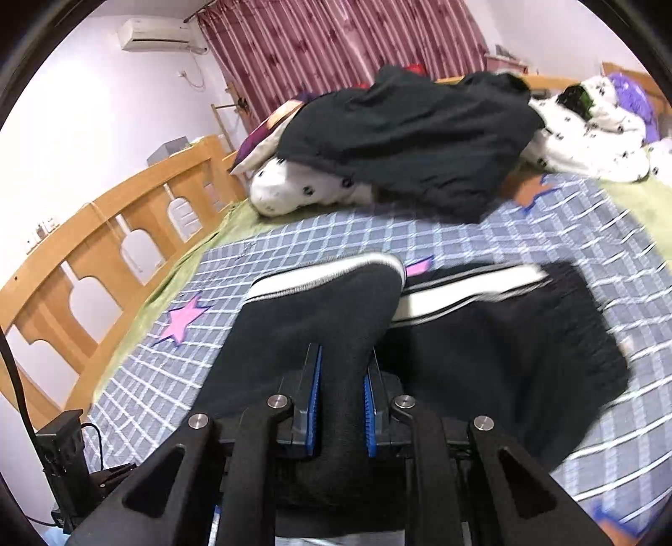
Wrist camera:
the point at 403,72 or the point at 213,182 farther away: point at 213,182
nearer to lens (the point at 394,215 / the point at 357,185): point at 394,215
the point at 132,348 camera depth (mm): 483
sensor-to-point at 449,494 distance (mm): 41
the point at 277,92 camera depth (mm): 1829
